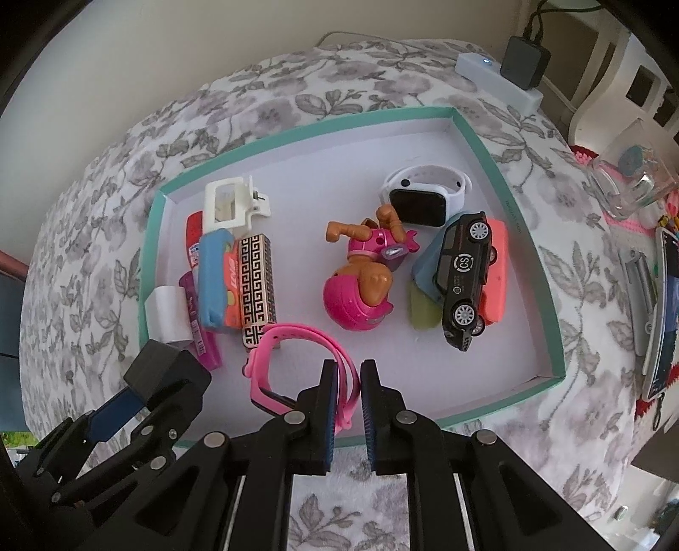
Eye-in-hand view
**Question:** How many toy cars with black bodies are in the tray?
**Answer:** Just one

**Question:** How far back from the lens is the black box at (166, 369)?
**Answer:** 110 millimetres

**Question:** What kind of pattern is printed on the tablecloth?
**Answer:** Floral

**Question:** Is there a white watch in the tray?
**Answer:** Yes, there is

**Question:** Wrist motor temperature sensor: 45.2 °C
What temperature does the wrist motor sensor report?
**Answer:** The wrist motor sensor reports 45.2 °C.

